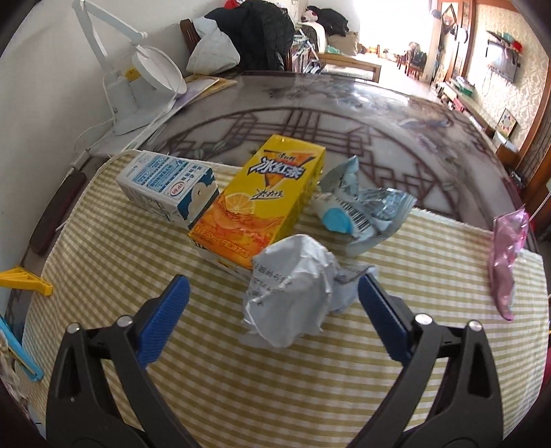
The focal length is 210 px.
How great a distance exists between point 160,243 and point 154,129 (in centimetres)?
23.6

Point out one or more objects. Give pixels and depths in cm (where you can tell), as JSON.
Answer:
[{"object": "white-and-blue milk carton", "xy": [165, 186], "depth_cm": 16.6}, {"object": "grey-white crumpled paper", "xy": [293, 293], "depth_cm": 9.1}, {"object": "pink bag", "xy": [506, 262]}, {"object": "yellow-orange tea carton", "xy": [262, 200], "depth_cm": 15.1}, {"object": "yellow-and-white striped cloth", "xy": [114, 262], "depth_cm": 16.3}]

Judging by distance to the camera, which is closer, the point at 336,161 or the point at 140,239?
the point at 140,239

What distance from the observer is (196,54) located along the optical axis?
1.340 ft

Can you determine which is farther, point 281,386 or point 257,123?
point 257,123

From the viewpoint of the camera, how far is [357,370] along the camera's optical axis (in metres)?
0.107

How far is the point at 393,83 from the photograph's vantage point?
2.453 metres

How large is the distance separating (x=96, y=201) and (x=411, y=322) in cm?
33.8

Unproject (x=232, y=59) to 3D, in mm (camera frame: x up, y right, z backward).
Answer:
(427, -112, -456)

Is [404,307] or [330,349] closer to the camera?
[404,307]

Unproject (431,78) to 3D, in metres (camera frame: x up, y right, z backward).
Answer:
(2.798, 3.186, -2.683)

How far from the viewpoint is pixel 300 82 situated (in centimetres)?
40.2

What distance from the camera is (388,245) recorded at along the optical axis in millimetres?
163

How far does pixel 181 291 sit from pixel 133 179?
0.143 metres

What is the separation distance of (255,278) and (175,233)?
113 mm

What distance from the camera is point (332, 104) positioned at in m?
0.327

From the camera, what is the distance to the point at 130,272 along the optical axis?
156mm

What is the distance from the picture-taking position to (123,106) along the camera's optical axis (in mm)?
300
